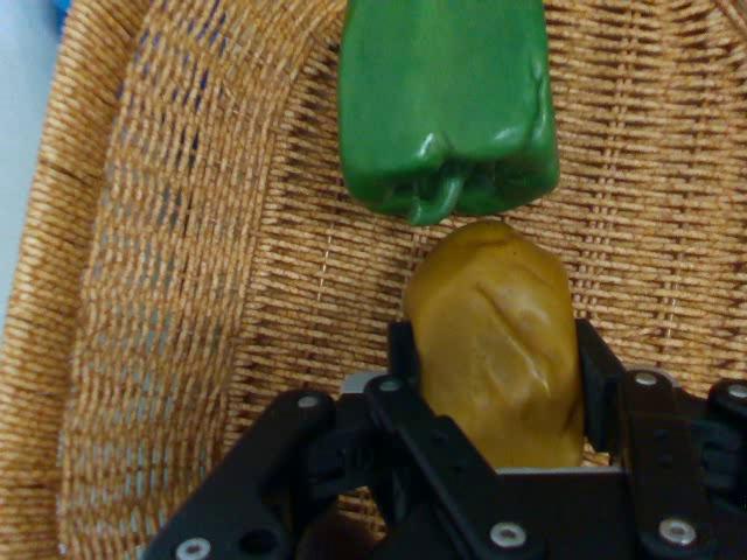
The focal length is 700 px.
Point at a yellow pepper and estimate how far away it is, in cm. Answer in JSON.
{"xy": [501, 338], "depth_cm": 16.9}
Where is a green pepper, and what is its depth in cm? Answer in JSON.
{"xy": [447, 100], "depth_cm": 19.1}
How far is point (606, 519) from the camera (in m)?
0.106
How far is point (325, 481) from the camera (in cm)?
14.2
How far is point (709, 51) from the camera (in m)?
0.236
